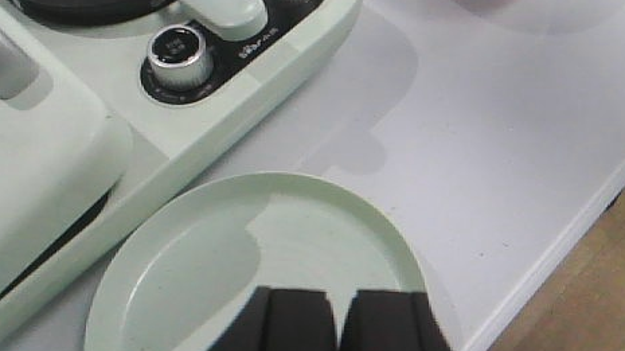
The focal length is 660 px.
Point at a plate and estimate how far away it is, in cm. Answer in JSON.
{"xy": [238, 234], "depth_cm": 39.1}
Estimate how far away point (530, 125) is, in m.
0.429
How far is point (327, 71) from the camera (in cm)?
45.8
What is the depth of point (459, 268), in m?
0.383
